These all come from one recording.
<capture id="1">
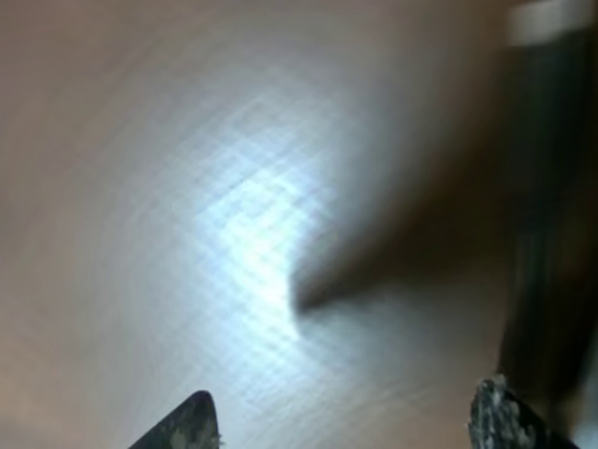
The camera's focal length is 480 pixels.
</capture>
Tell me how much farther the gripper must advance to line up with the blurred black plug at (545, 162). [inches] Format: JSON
{"estimate_in": 0.4}
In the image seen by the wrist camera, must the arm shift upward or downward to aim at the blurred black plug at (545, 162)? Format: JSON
{"estimate": "up"}
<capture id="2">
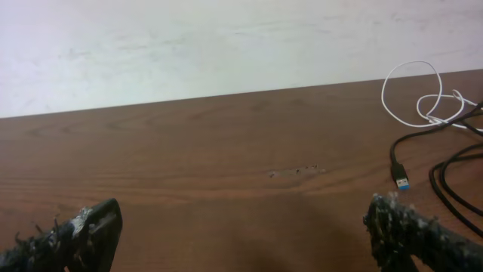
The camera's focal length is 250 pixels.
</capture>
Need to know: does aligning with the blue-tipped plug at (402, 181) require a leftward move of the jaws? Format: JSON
{"estimate": false}
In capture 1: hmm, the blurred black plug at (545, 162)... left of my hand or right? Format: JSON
{"estimate": "right"}
